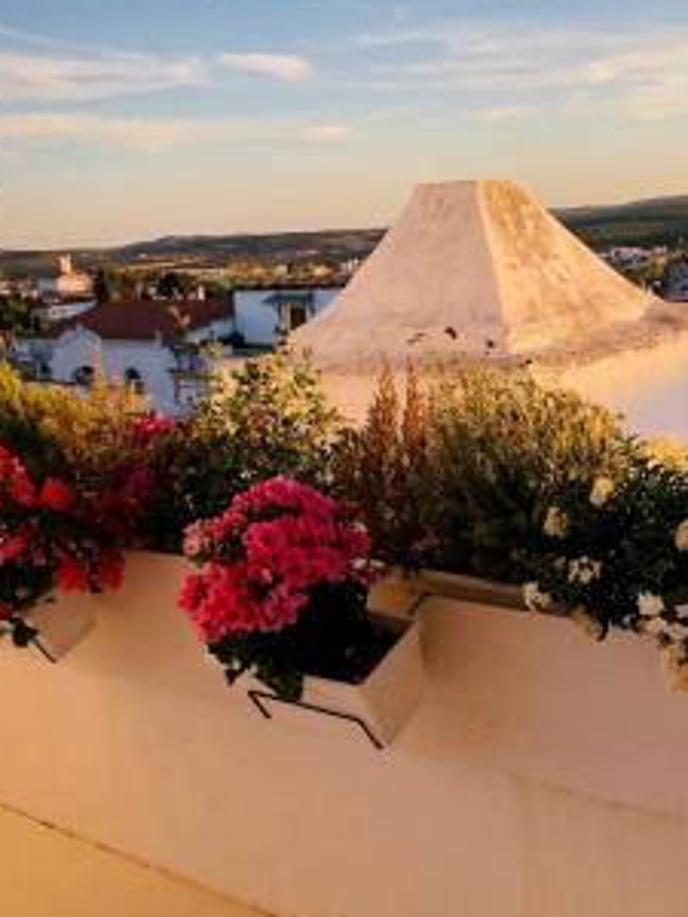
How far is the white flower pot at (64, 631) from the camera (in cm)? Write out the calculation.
Opposite edges: (58, 592), (58, 662)
Physical span ≈ 16.8 cm
Span in the image = 662 - 592 = 70 px
Focal length ≈ 1180 px
Depth = focal length · physical span / span in the image = 1180 · 16.8 / 70 = 283.2 cm
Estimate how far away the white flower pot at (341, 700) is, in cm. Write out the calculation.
Opposite edges: (244, 687), (424, 687)
Physical span ≈ 32.5 cm
Span in the image = 424 - 244 = 180 px
Depth = focal length · physical span / span in the image = 1180 · 32.5 / 180 = 213.1 cm
